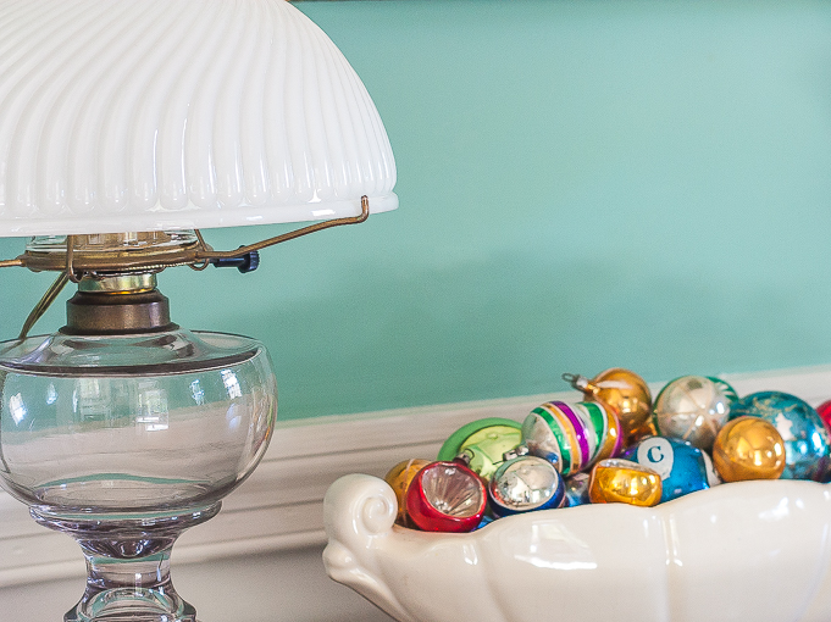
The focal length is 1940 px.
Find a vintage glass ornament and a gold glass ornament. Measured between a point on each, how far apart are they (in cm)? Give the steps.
Vintage glass ornament: pixel (795, 433), depth ≈ 109.1 cm
Gold glass ornament: pixel (619, 399), depth ≈ 111.4 cm
Offset across the image ≈ 10.0 cm
Depth offset = 111.4 - 109.1 = 2.3 cm
Total distance = sqrt(offset across the image^2 + depth offset^2) = sqrt(10.0^2 + 2.3^2) = 10.3 cm
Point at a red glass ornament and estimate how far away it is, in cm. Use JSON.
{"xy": [446, 498], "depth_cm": 102.3}
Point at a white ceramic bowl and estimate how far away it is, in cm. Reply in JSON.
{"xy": [660, 567], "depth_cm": 102.0}
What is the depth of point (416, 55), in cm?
115.7
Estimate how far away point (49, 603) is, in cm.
112.3
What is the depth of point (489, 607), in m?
1.019
